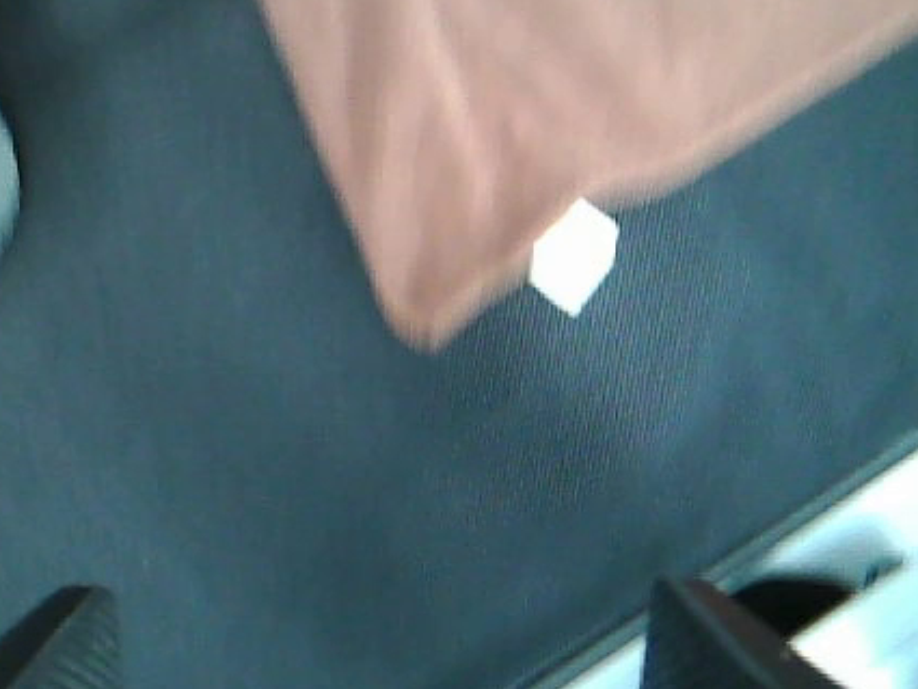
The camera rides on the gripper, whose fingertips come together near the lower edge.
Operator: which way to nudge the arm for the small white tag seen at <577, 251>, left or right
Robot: Right
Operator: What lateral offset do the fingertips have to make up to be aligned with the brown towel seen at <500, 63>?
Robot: Right by 5.0 cm
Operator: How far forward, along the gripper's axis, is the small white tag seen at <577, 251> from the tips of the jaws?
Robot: 28.0 cm
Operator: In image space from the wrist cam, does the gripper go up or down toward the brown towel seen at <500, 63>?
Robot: Up
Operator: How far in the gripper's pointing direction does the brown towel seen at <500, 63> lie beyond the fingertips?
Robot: 31.5 cm
